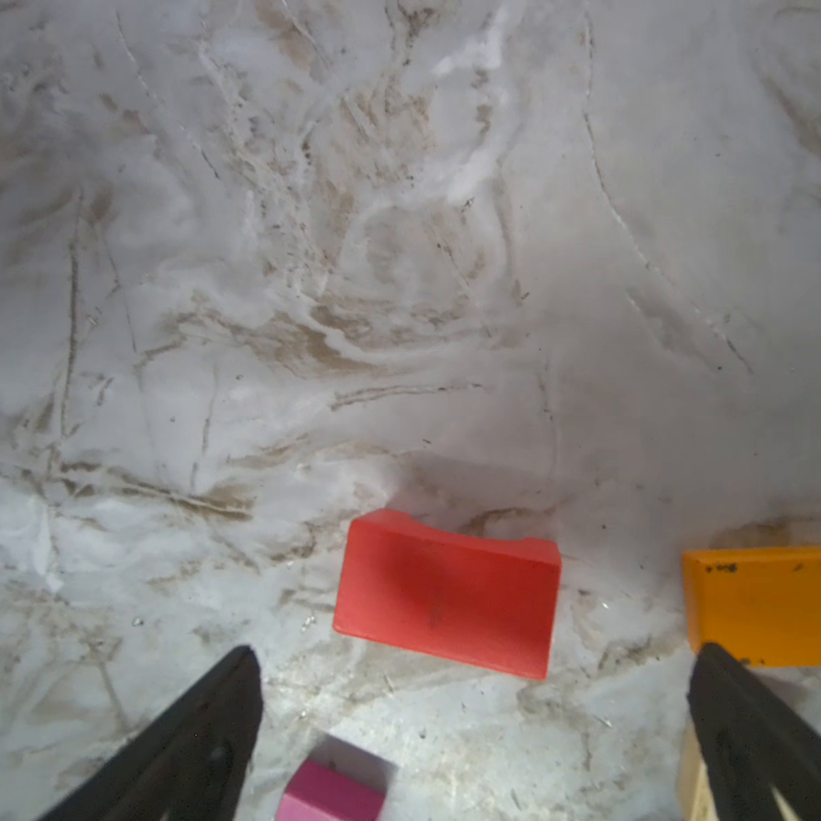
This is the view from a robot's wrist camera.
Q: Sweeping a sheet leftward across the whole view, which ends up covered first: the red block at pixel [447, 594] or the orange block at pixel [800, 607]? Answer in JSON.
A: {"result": "the orange block"}
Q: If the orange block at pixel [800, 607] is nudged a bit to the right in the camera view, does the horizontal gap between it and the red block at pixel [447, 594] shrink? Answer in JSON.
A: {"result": "no"}
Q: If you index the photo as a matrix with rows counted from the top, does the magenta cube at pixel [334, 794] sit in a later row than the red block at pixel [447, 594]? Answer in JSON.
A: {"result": "yes"}
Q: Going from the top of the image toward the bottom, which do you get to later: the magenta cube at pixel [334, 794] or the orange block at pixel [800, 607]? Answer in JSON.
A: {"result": "the magenta cube"}
